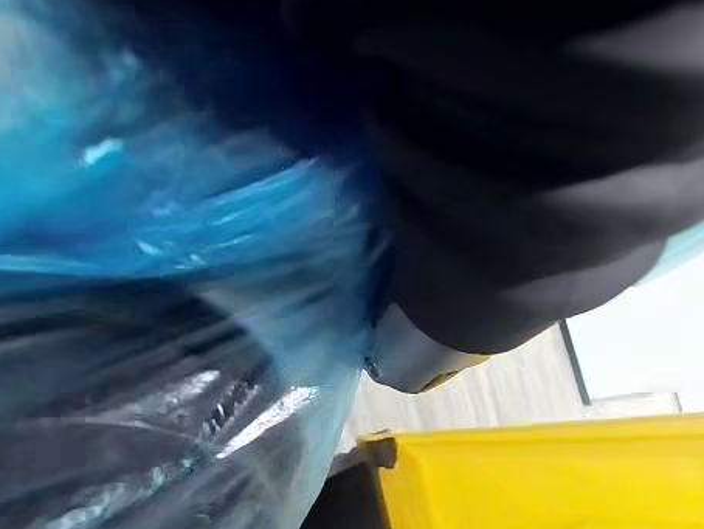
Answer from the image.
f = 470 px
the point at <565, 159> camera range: 0.07 metres
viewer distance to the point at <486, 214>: 0.07 metres
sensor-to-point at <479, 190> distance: 0.07 metres
